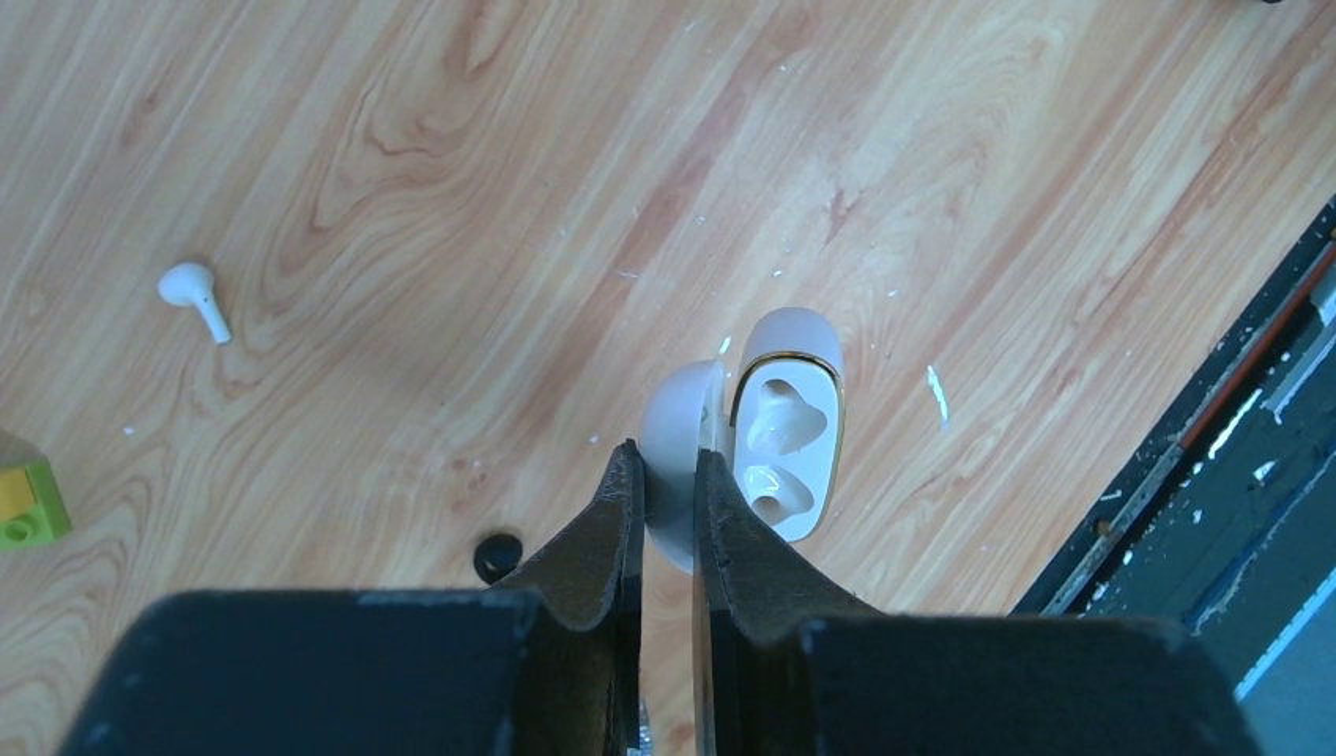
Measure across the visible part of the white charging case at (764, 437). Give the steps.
Real span ≈ 4.1 cm
Endpoints: (640, 448), (842, 431)
Span in pixels = √((842 - 640)² + (448 - 431)²) = 203 px
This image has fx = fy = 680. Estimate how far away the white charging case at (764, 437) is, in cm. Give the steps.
Distance from the camera = focal length · real span / span in pixels = 680 · 4.1 / 203 = 13.7 cm
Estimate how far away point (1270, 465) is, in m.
0.359
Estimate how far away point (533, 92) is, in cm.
26.3
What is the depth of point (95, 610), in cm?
28.2
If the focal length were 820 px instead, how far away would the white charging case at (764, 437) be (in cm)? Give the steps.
Distance from the camera = focal length · real span / span in pixels = 820 · 4.1 / 203 = 16.6 cm
